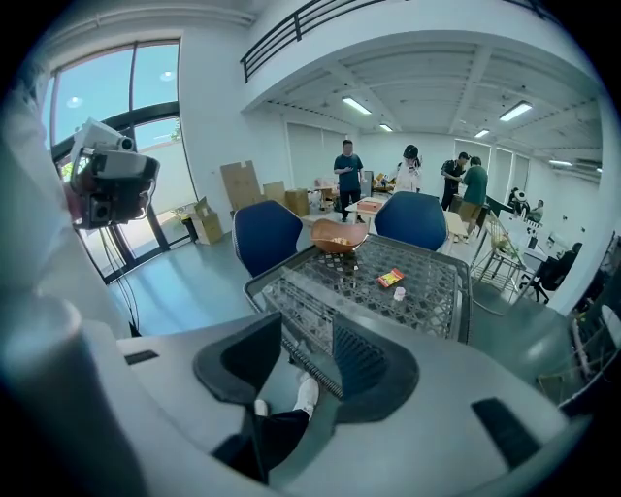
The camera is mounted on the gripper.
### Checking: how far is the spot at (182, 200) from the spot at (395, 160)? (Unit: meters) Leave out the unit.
6.90

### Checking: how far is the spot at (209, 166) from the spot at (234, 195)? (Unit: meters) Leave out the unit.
0.79

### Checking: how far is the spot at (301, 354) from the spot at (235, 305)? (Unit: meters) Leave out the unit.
1.34

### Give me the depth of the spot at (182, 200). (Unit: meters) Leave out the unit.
2.35

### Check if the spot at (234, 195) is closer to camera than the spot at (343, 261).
No.

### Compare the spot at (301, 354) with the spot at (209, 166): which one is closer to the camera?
spot at (301, 354)

